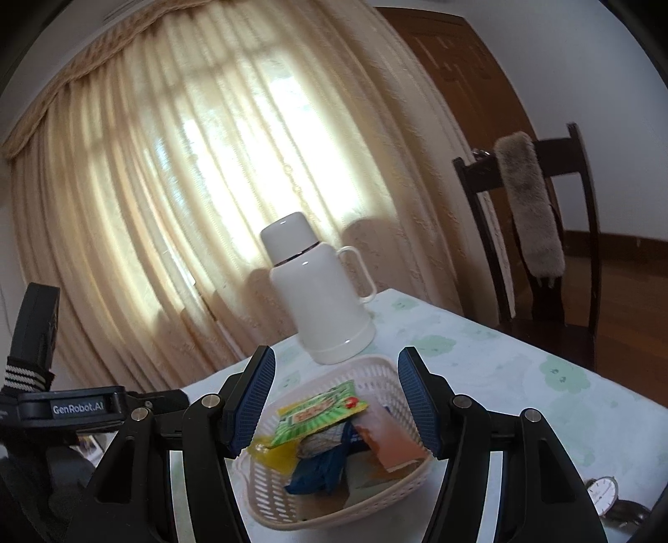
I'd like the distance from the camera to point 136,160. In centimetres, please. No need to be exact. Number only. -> 71
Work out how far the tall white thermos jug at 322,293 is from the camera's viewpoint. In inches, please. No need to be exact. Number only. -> 15
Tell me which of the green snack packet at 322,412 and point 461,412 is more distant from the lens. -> green snack packet at 322,412
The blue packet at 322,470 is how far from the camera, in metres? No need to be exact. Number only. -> 0.15
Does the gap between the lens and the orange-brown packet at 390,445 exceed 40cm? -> No
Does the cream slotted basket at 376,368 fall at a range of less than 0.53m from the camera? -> Yes
